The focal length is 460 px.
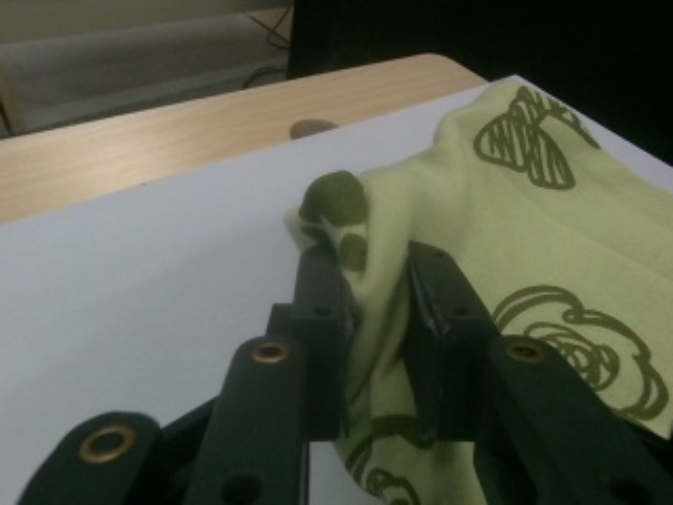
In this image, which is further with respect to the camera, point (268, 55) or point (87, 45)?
point (268, 55)

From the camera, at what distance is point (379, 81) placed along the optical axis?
0.451m

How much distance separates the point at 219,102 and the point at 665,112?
0.741m

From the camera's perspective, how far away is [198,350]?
19.5 cm

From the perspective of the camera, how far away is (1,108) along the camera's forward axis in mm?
1140

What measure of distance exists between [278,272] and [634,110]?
0.812m

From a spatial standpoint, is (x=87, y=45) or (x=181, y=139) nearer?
(x=181, y=139)

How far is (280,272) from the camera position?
233mm

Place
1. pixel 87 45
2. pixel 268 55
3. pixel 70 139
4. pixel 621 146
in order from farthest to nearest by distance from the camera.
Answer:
pixel 268 55 > pixel 87 45 > pixel 621 146 > pixel 70 139

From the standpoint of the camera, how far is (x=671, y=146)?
0.747 m

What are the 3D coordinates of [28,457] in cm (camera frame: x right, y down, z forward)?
(-10.7, 7.1, 15.4)

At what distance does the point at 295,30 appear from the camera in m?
1.217

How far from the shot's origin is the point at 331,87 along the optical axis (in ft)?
1.385

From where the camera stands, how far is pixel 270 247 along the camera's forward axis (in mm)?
244

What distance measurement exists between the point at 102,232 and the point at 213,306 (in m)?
0.072

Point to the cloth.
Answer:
(556, 243)

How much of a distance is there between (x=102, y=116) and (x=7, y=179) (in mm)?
1221

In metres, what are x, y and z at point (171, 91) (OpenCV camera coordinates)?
(-0.544, -0.530, 1.480)
